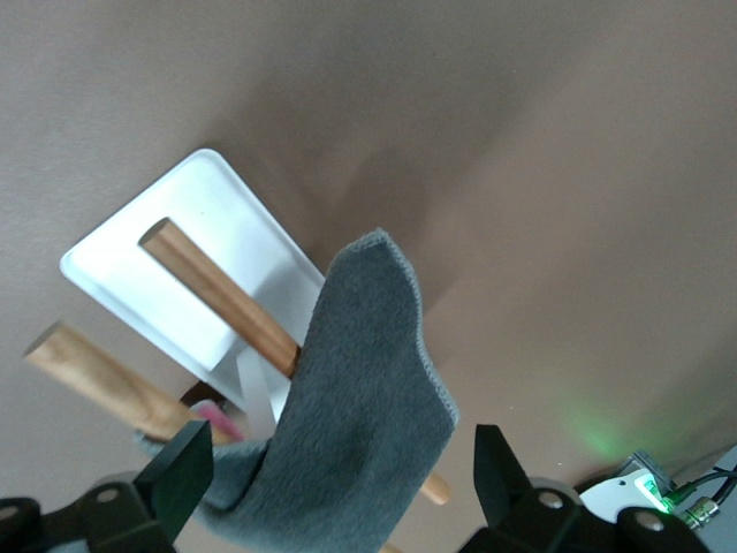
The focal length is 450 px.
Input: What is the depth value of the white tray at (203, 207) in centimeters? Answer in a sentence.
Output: Relative to the camera, the white tray at (203, 207) sits at a depth of 25.2 centimeters.
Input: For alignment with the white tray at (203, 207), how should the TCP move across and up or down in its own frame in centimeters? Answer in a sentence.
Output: The horizontal and vertical correction to target the white tray at (203, 207) is 8.6 centimeters to the left and 9.6 centimeters up.
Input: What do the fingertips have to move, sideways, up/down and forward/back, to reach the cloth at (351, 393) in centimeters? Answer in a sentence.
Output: In gripper coordinates, the offset from the fingertips to the cloth at (351, 393) is 0.2 centimeters to the right, 1.3 centimeters up and 2.5 centimeters forward.
